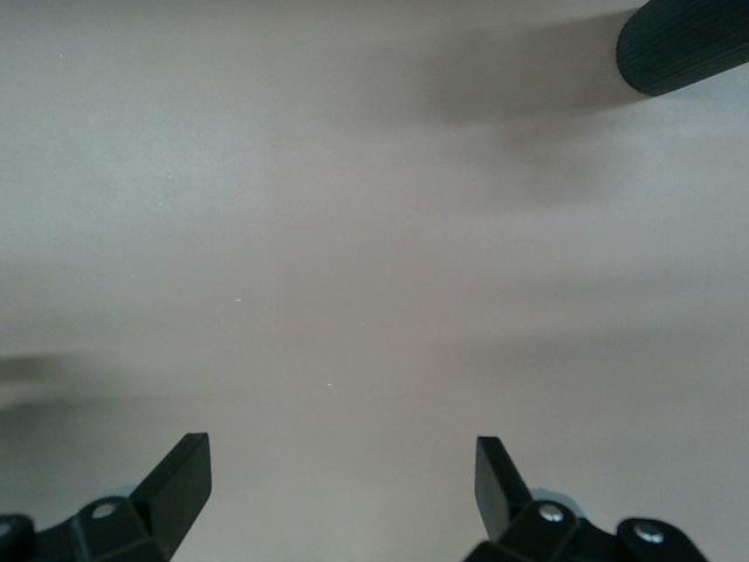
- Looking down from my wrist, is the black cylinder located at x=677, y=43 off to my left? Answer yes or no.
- No
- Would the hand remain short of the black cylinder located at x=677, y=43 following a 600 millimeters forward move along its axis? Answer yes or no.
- No
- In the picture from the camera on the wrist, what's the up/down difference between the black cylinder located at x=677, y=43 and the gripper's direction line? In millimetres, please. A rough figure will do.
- Up 240 millimeters
